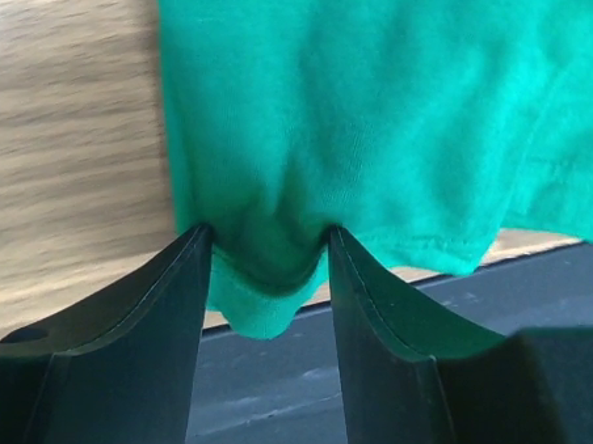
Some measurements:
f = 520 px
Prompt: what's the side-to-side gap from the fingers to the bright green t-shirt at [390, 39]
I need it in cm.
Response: right 3.3

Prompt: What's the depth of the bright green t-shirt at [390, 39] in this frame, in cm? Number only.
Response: 13.2

